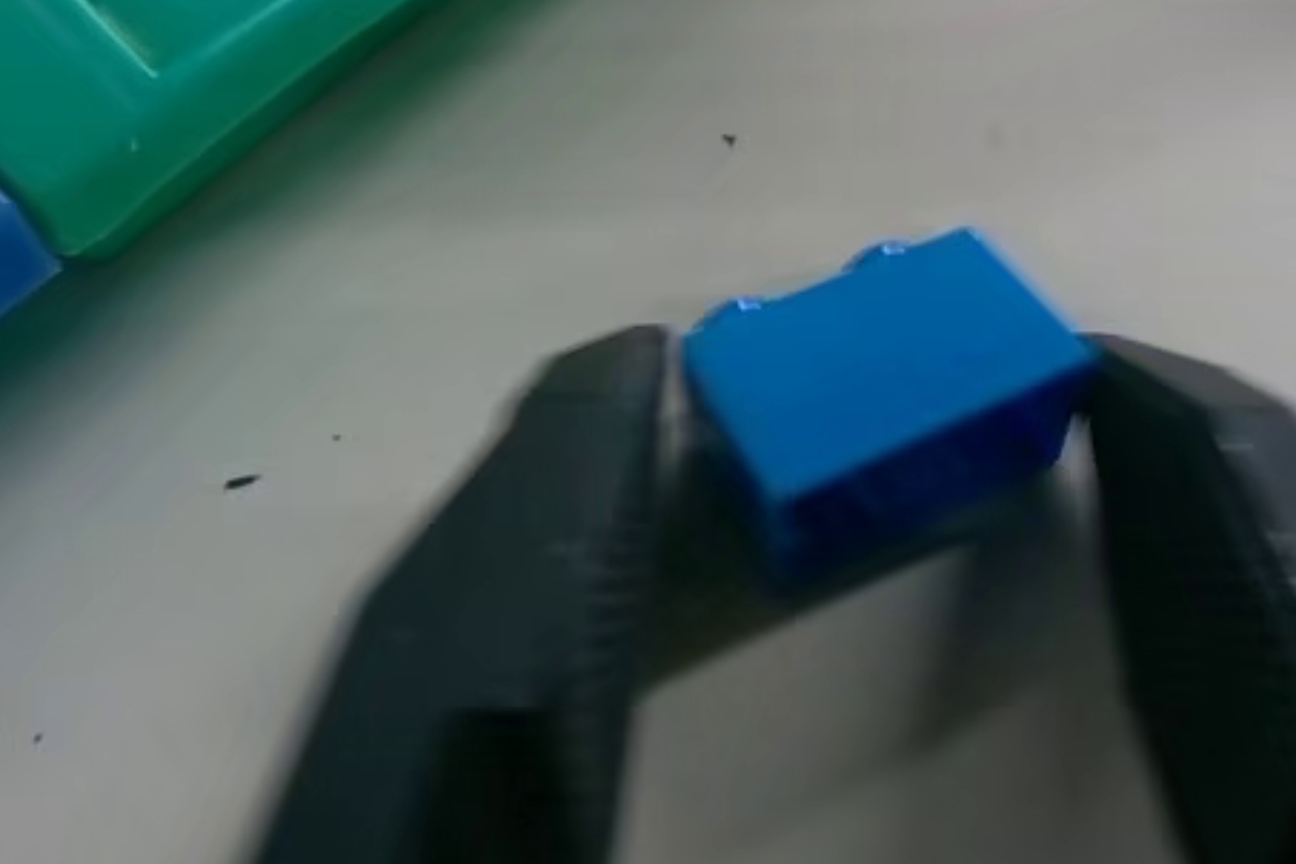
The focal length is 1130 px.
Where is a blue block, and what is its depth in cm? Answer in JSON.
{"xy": [882, 381], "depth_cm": 10.1}
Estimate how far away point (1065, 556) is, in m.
0.100
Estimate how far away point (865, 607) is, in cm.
9.8
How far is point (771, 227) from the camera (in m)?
0.132
